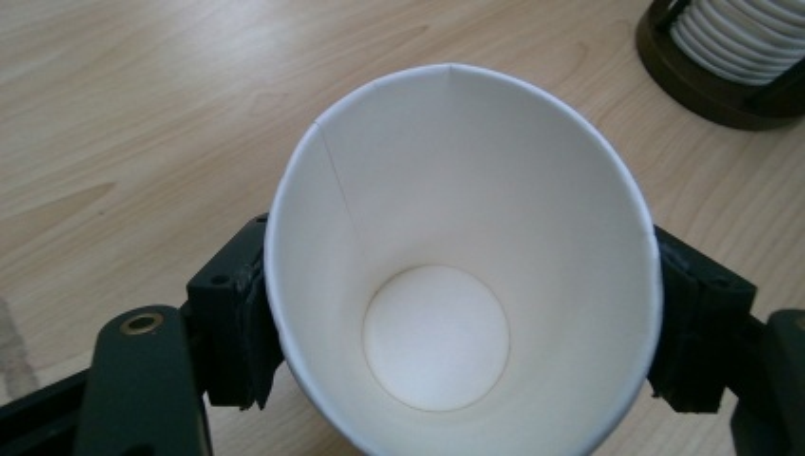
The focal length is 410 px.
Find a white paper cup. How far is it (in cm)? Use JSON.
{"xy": [462, 261], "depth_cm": 15.1}
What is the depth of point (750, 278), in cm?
18.5
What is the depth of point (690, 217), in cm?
19.6
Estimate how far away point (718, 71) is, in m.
0.22
